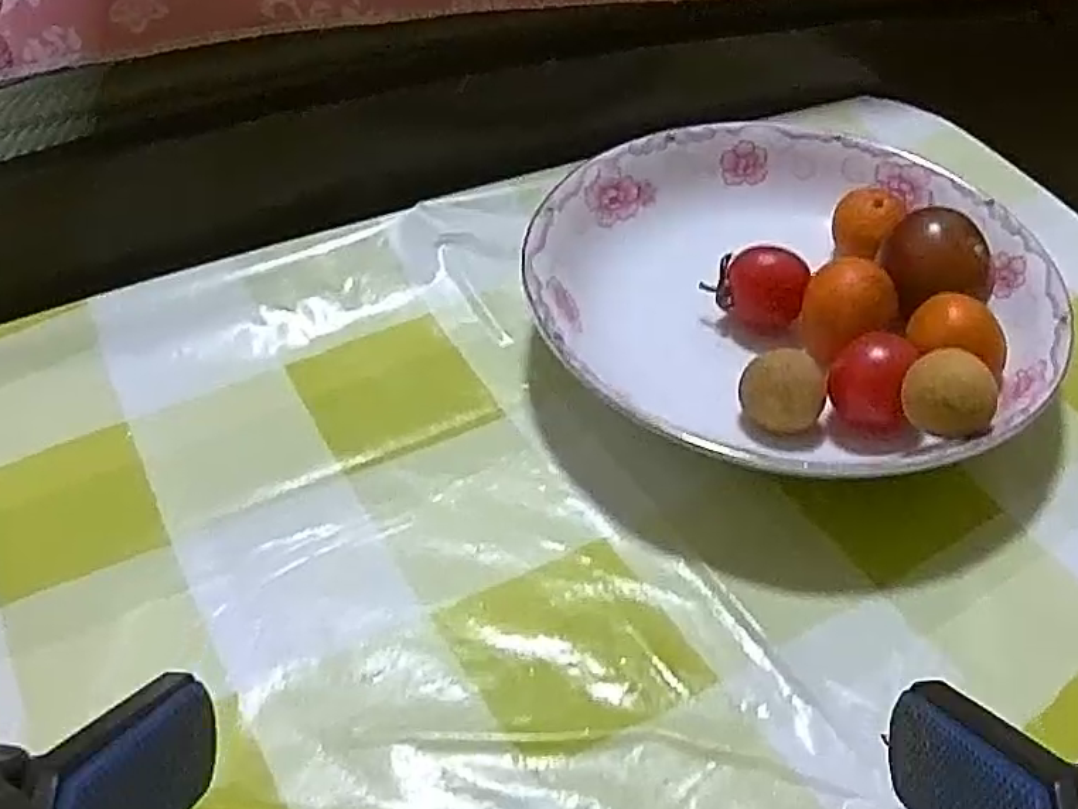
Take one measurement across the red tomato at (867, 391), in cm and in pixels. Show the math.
True size ≈ 3.0 cm
Opposite edges: (860, 430), (879, 331)
Apparent size = √((879 - 860)² + (430 - 331)²) = 101 px
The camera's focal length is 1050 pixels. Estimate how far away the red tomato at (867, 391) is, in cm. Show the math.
Distance from the camera = focal length × true size / apparent size = 1050 × 3.0 / 101 = 31.2 cm
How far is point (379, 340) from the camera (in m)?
0.352
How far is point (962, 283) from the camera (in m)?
0.324
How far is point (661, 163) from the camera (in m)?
0.384
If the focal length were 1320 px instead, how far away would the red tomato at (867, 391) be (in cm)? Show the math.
Distance from the camera = focal length × true size / apparent size = 1320 × 3.0 / 101 = 39.2 cm
